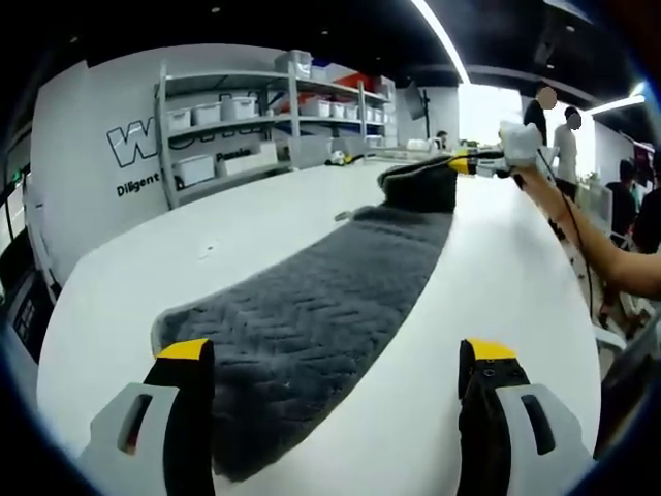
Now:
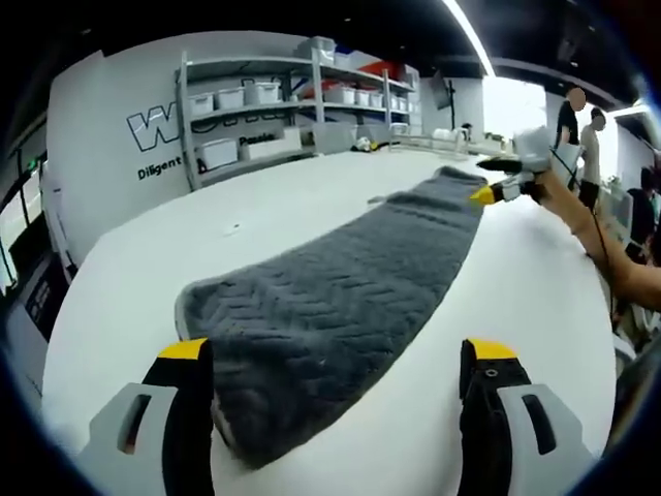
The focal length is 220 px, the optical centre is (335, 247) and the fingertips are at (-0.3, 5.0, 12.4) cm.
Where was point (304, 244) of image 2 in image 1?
[271, 267]
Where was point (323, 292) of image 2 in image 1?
[289, 316]
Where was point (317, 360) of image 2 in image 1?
[282, 383]
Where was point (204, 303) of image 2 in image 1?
[177, 330]
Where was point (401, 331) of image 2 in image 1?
[364, 351]
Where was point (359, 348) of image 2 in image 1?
[323, 370]
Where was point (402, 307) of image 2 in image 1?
[366, 327]
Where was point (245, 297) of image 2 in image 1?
[216, 322]
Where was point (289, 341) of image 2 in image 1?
[257, 365]
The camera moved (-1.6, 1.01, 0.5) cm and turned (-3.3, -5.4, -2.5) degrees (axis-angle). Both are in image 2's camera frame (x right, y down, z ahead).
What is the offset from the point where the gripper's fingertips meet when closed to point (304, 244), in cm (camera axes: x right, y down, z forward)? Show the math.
Match in image 1: (271, 267)
Lens distortion: too large to triangulate
Depth ~ 28.9 cm
Right of the camera = (x - centre x) * depth / focal length = (304 - 335) * 28.9 / 220 = -4.1 cm
Down from the camera = (y - centre y) * depth / focal length = (244 - 247) * 28.9 / 220 = -0.4 cm
Offset = (right, down, depth) - fingertips = (-4.1, -0.4, 28.9) - (-0.3, 5.0, 12.4) = (-3.8, -5.4, 16.5) cm
Between the fingers? no
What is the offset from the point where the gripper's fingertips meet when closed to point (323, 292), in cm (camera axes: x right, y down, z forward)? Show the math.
Match in image 1: (289, 316)
Lens distortion: too large to triangulate
Depth ~ 20.0 cm
Right of the camera = (x - centre x) * depth / focal length = (323 - 335) * 20.0 / 220 = -1.1 cm
Down from the camera = (y - centre y) * depth / focal length = (292 - 247) * 20.0 / 220 = 4.1 cm
Offset = (right, down, depth) - fingertips = (-1.1, 4.1, 20.0) - (-0.3, 5.0, 12.4) = (-0.8, -0.9, 7.6) cm
Between the fingers? no
